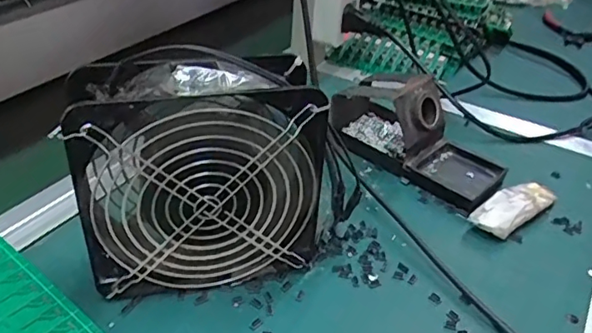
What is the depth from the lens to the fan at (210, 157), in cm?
35.3
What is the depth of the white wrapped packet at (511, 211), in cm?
44.8
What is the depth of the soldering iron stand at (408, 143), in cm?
49.4
